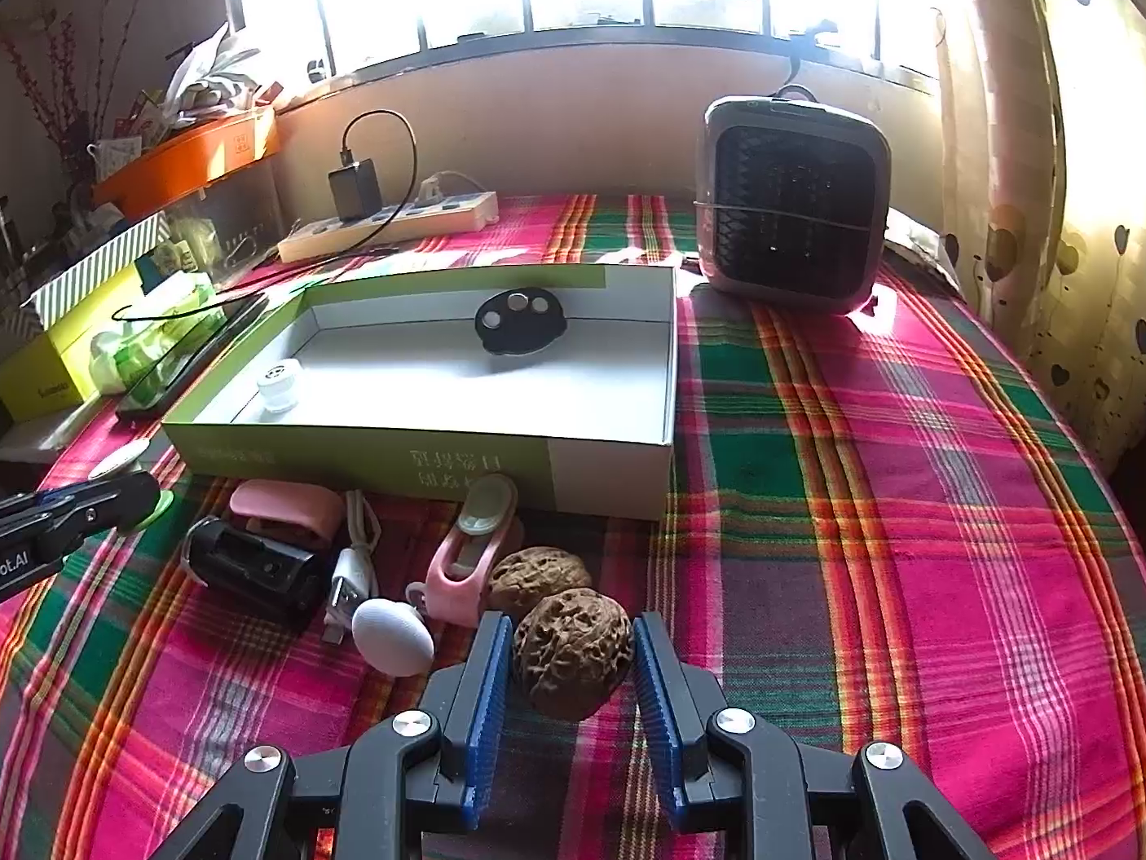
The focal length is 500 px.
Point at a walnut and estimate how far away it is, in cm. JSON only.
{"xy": [571, 658], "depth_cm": 10.2}
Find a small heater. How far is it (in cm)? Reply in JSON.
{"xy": [794, 179], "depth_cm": 21.5}
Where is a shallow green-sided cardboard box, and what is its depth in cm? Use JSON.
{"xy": [404, 403], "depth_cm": 23.3}
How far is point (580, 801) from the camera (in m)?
0.112
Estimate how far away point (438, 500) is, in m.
0.188
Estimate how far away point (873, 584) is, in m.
0.147
